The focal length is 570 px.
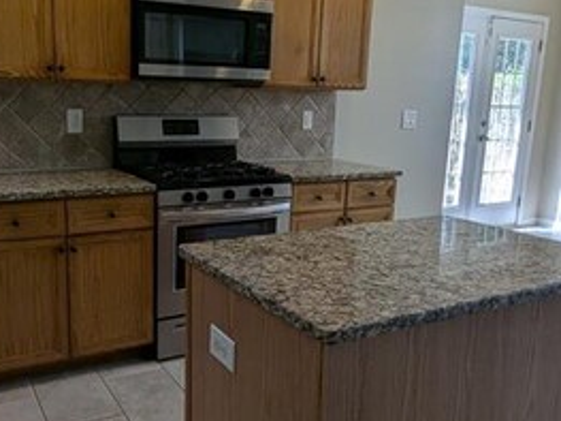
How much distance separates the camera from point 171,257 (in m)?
2.75

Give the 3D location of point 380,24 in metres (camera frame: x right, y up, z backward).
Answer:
(0.64, 1.23, -3.93)

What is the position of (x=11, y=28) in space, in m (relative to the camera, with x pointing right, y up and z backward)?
(-1.20, 0.81, -2.42)

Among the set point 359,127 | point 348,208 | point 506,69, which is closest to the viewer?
point 348,208

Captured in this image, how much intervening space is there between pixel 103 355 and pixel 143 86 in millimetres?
1440

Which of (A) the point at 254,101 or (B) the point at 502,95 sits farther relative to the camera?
(B) the point at 502,95

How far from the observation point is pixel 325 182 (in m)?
3.20

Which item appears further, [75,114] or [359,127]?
[359,127]

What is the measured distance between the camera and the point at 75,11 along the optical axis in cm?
257

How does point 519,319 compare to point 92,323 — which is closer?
point 519,319

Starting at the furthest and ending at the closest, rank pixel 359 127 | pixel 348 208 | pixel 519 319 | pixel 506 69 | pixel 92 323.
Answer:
pixel 506 69
pixel 359 127
pixel 348 208
pixel 92 323
pixel 519 319

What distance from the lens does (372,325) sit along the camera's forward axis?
3.82ft

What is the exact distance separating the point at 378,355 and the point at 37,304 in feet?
5.79

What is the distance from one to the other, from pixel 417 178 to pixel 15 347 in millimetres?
3014

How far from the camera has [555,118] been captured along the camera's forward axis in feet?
20.9

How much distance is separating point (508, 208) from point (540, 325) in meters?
5.06

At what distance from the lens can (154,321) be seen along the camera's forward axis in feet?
9.15

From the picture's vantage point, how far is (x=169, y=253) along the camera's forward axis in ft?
8.97

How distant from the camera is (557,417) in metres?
1.68

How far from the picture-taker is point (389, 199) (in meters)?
3.52

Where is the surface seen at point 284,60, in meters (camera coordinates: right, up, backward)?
(0.00, 0.84, -3.26)

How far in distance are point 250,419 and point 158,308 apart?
1.46 m

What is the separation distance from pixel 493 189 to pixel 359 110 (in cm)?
272
